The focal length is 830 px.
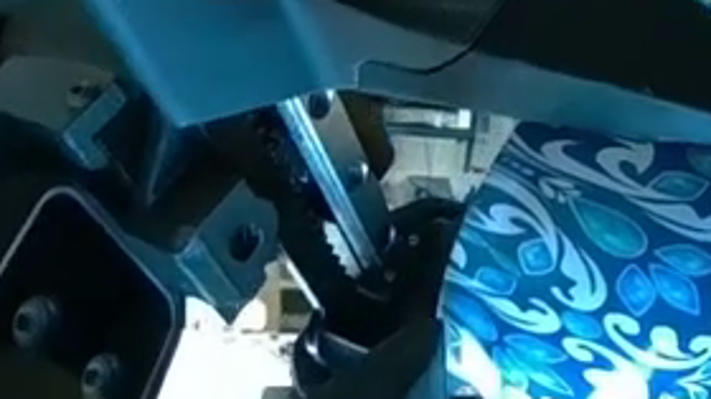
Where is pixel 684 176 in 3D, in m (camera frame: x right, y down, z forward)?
(0.042, -0.003, 0.100)

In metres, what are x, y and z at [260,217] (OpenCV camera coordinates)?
(-0.018, 0.004, 0.172)

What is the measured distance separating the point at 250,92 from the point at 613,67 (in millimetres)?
51

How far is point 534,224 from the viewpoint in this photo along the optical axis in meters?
0.10

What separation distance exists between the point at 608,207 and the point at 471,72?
2.4 centimetres

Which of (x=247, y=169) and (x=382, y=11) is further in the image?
(x=247, y=169)

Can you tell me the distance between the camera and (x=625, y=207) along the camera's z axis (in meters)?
0.10

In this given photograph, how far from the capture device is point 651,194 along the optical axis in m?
0.10

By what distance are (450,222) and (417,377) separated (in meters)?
0.11

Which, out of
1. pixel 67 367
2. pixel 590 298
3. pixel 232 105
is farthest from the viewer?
pixel 67 367

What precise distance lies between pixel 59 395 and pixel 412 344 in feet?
0.28

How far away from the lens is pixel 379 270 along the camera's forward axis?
190 millimetres

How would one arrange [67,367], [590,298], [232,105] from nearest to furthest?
[590,298] → [232,105] → [67,367]

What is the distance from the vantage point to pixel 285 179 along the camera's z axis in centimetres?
17.5

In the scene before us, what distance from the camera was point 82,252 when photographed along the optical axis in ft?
0.53

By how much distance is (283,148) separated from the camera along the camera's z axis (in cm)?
17.0

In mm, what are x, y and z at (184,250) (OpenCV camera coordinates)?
(-30, 9, 161)

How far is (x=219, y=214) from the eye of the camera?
16.5 centimetres

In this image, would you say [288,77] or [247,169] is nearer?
[288,77]

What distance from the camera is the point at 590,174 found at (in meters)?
0.10

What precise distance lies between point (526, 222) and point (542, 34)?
0.92 inches
